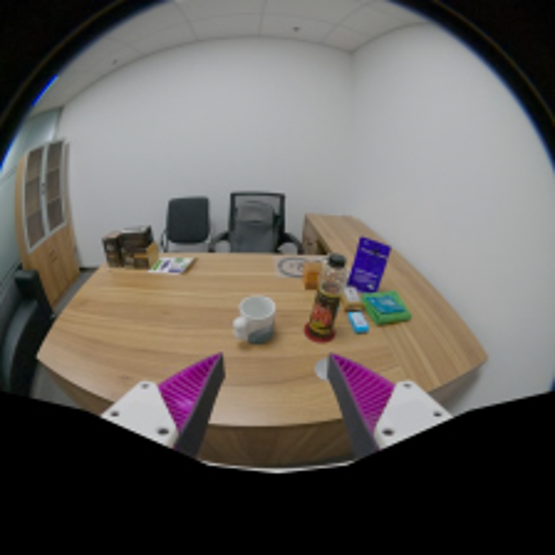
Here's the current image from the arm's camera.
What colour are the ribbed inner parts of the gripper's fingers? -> They are bright purple-magenta.
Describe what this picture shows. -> A gripper faces a wooden office desk holding a mug, a bottle and several small packages, with office chairs and plain walls behind it.
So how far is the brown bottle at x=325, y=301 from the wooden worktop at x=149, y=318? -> about 0.512 metres
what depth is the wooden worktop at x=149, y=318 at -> about 0.565 metres
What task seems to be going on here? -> Handling items on a desk
